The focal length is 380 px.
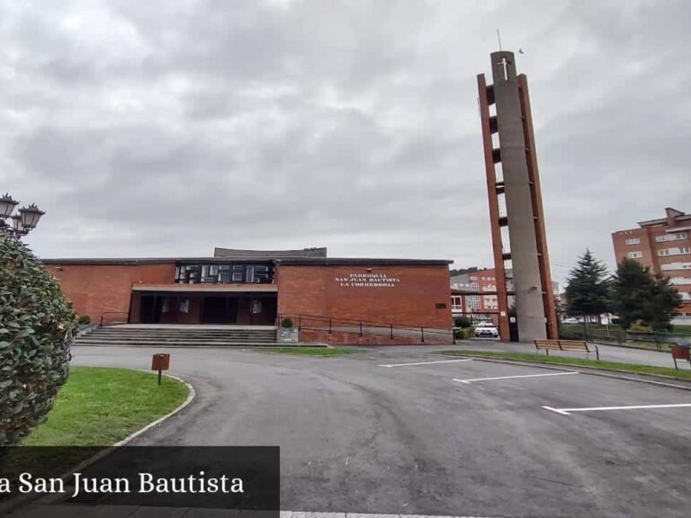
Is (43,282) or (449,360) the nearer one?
(43,282)

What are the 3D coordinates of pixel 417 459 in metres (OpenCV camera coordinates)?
(0.88, 2.53, 4.87)

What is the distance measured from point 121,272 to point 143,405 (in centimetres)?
2356

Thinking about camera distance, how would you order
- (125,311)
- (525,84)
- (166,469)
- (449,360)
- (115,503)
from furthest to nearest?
(525,84) > (125,311) > (449,360) > (166,469) > (115,503)

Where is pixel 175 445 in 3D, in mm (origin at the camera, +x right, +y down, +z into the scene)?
(-2351, 2570, 4977)

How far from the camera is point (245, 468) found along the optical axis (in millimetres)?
4281

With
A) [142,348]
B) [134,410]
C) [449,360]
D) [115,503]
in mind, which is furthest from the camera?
[142,348]

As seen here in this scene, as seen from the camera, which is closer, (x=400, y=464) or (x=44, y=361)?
(x=44, y=361)

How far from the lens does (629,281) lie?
39.4 meters

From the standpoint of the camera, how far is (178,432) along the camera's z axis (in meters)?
5.56

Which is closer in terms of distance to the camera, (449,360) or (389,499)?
(389,499)

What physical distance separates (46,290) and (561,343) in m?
20.8

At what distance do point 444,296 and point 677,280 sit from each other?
169 ft

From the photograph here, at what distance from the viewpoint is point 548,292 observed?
95.4 feet

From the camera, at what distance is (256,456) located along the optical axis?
15.4ft

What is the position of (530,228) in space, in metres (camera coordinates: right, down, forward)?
(13.33, -2.19, 29.30)

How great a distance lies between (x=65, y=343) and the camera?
12.7 feet

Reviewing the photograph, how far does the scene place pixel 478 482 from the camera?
4272 mm

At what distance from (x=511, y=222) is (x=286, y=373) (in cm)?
2385

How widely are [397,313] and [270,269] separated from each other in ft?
38.3

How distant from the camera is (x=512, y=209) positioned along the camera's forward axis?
29873 mm

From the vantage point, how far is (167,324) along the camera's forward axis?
91.2 feet

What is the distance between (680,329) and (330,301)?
43.0 m
